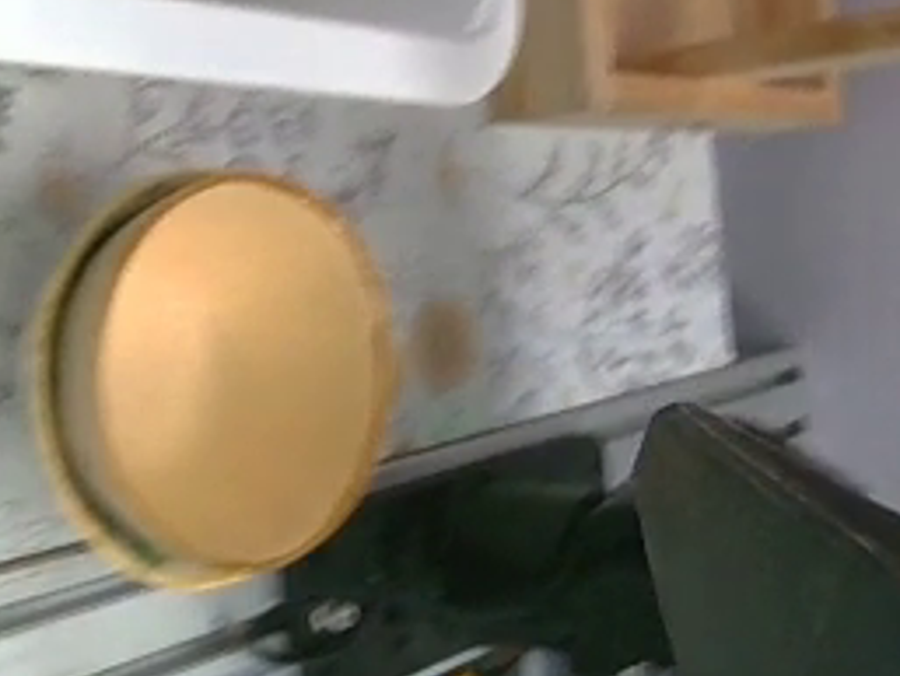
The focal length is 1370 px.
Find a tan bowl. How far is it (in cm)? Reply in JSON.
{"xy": [208, 348], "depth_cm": 39.8}
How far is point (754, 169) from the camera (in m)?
0.792
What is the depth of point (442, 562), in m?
0.524
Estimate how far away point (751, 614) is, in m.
0.120
